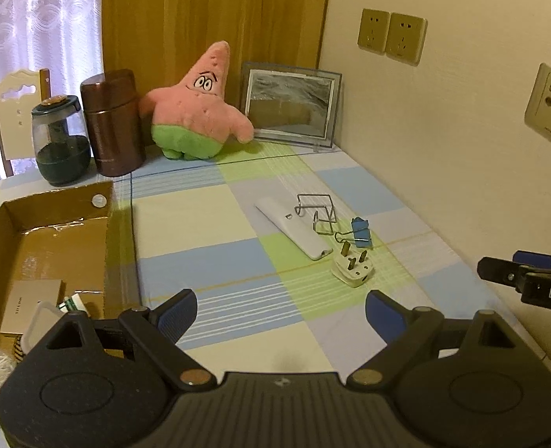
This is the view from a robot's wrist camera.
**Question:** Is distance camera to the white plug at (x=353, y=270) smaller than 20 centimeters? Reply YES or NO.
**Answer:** NO

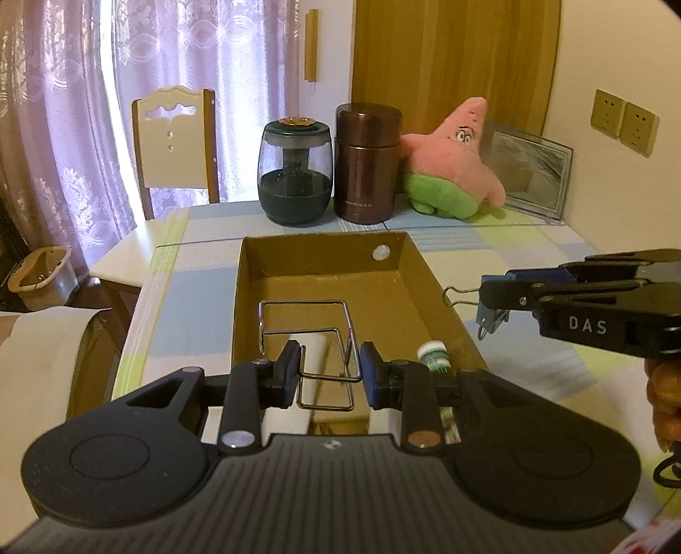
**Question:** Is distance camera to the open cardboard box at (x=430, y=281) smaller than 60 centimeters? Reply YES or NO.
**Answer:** YES

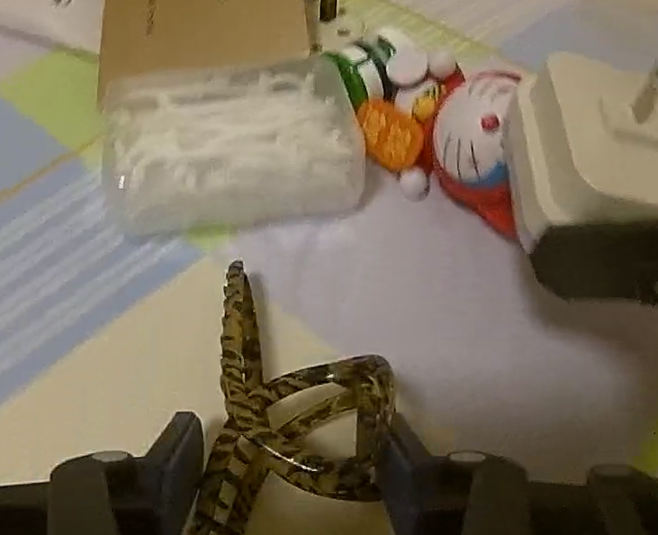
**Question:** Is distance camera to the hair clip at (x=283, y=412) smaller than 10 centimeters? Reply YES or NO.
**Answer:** NO

